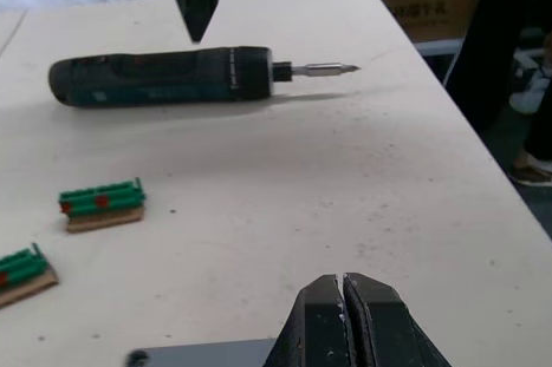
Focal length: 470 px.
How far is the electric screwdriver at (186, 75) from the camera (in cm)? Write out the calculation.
Physical span ≈ 24.2 cm
Edge pixels: (50, 83), (357, 67)
Apparent span = sqrt((357 - 50)^2 + (83 - 67)^2) = 307 px
Distance = focal length * physical span / apparent span = 470 * 24.2 / 307 = 37.0 cm
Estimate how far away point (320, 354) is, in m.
0.067
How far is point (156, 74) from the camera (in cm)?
34.3
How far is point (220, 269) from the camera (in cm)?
24.2
